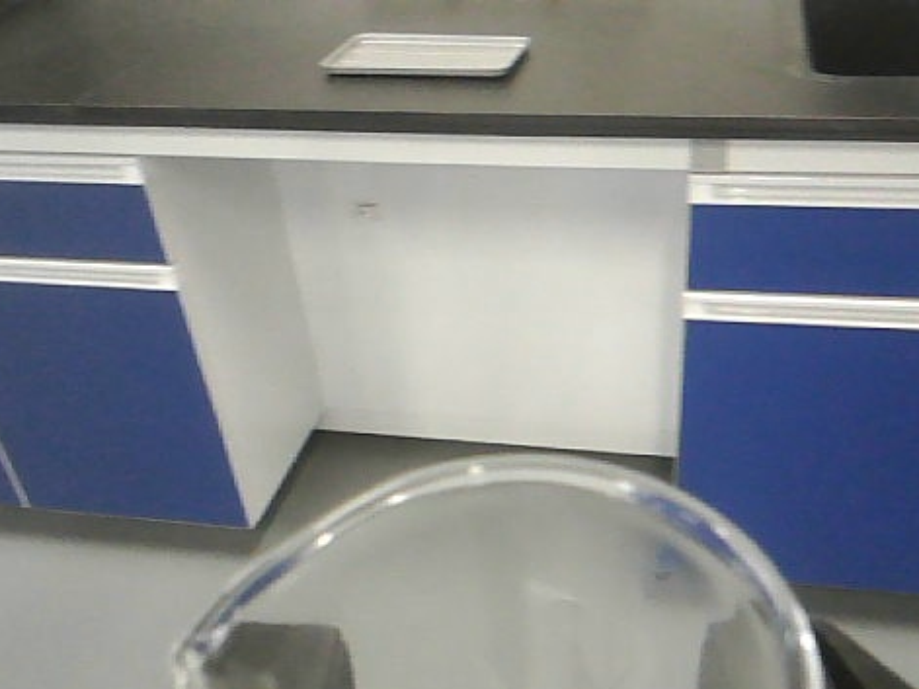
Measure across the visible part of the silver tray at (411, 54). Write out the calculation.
True size ≈ 24.6 cm
Edge pixels: (330, 53), (520, 56)
Size in the image = √((520 − 330)² + (56 − 53)²) = 190 px
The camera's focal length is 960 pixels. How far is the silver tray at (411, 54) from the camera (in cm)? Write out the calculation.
Depth = focal length × true size / size in the image = 960 × 24.6 / 190 = 124.3 cm
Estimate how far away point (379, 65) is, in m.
1.18
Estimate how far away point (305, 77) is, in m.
1.18
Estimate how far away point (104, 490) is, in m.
1.54
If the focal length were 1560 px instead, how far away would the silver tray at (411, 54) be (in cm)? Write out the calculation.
Depth = focal length × true size / size in the image = 1560 × 24.6 / 190 = 202.0 cm
